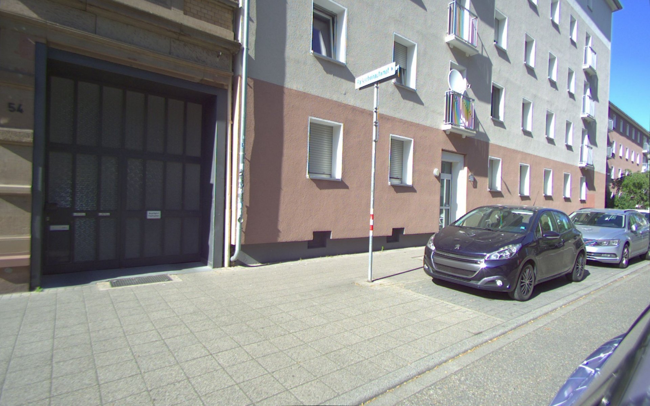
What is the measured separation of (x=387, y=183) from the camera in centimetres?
956

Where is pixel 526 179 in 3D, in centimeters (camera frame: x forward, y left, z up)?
(1571, -961, 90)

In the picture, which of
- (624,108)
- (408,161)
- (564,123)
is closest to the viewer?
(408,161)

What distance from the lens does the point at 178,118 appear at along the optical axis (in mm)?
6949

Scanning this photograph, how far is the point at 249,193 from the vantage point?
6.94m

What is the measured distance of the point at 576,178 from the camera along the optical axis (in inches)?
757

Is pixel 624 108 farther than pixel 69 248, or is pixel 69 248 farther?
pixel 624 108

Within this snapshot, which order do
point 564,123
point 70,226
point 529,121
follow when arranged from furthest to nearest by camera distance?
point 564,123
point 529,121
point 70,226

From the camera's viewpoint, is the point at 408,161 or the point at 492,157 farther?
the point at 492,157

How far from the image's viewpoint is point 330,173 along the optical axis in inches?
343

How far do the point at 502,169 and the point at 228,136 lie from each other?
1168 cm

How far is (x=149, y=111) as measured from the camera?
6.58m

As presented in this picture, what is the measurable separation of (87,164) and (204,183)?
210cm

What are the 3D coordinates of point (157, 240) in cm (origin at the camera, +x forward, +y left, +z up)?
(670, 324, -79)

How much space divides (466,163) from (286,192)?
777 centimetres

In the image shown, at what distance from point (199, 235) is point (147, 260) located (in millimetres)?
1081

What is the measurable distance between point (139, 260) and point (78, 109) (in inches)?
112

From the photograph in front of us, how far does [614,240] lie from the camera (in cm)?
837

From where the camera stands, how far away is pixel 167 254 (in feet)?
22.4

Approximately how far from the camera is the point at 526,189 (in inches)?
617

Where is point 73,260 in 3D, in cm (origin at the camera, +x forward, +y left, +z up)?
(592, 436, -104)

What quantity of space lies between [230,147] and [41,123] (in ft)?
9.77

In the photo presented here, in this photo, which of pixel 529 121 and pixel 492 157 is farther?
pixel 529 121
